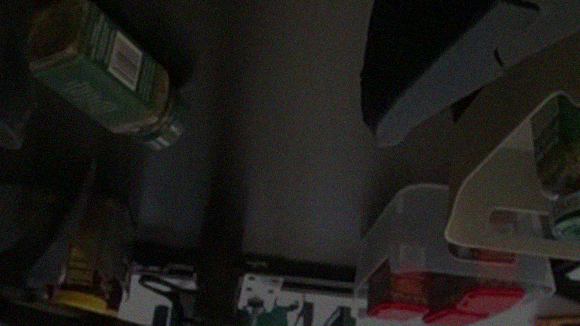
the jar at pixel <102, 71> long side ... 11 cm.
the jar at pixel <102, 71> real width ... 6 cm.
